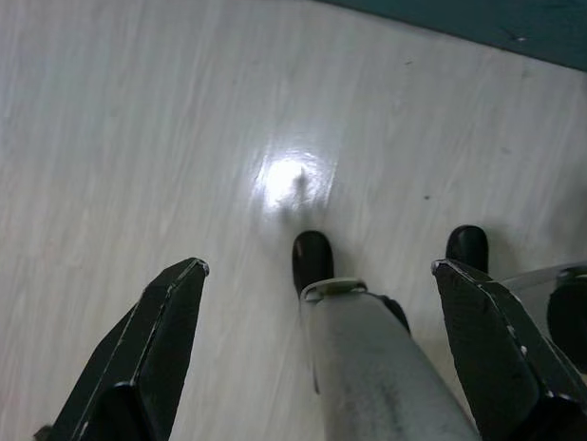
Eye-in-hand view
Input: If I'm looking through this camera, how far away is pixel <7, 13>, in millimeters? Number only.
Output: 644
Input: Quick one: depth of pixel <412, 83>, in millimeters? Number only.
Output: 615
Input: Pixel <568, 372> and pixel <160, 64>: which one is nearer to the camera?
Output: pixel <568, 372>
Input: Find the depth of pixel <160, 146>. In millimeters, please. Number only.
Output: 649
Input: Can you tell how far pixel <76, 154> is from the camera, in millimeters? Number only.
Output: 664
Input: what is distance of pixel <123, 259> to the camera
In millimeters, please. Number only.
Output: 663
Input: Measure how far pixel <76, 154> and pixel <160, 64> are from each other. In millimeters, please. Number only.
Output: 212
